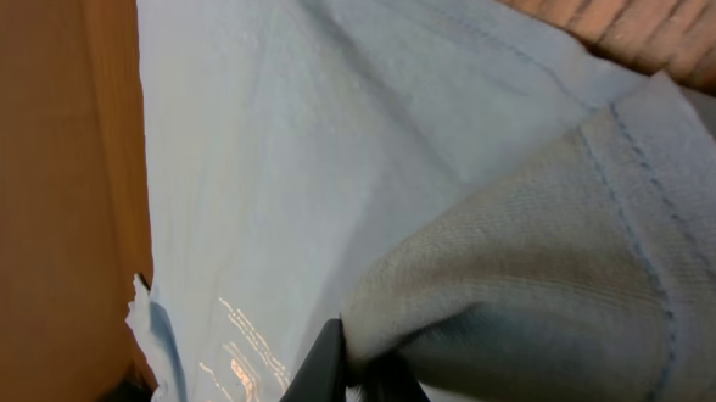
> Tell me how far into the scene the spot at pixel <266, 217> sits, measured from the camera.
Approximately 22.9cm.
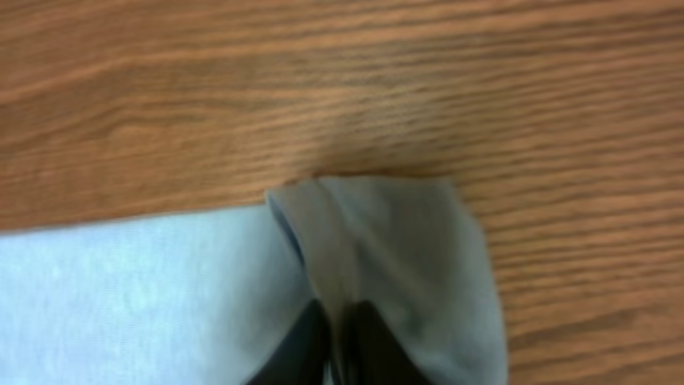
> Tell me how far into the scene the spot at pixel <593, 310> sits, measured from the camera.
Approximately 10.6cm.
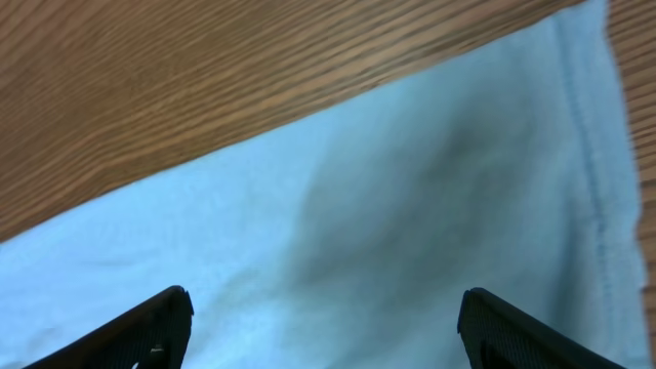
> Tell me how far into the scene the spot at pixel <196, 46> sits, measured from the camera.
Approximately 17.9cm.
